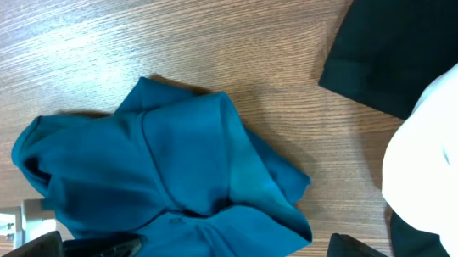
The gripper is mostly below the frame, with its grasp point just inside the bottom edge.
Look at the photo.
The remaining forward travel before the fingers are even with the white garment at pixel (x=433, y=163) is 0.112 m.
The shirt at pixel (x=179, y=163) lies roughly 0.186 m from the fingertips.
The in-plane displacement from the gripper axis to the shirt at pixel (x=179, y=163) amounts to 0.024 m left and 0.061 m down.
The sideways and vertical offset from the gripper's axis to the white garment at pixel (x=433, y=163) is 0.176 m right and 0.027 m down.
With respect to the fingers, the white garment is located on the right.
